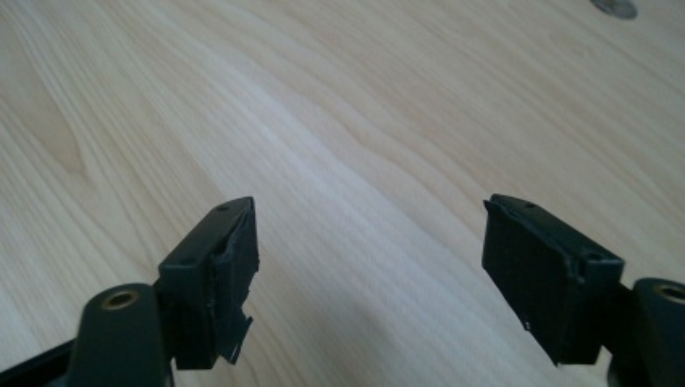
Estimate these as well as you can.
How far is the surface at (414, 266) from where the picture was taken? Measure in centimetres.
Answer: approximately 15.1 centimetres
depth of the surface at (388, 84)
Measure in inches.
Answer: approximately 7.9 inches
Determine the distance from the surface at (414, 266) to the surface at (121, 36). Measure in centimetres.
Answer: approximately 18.6 centimetres
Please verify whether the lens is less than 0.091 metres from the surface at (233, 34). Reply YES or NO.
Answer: NO
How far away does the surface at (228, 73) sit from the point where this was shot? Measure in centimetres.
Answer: approximately 18.2 centimetres
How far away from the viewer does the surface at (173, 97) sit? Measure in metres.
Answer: approximately 0.168 metres
